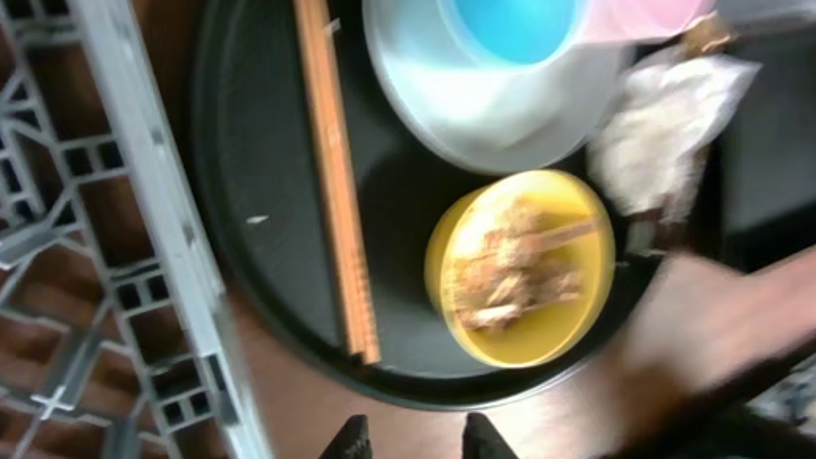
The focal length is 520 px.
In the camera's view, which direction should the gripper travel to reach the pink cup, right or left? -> right
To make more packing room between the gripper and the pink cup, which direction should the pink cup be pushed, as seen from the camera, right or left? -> right
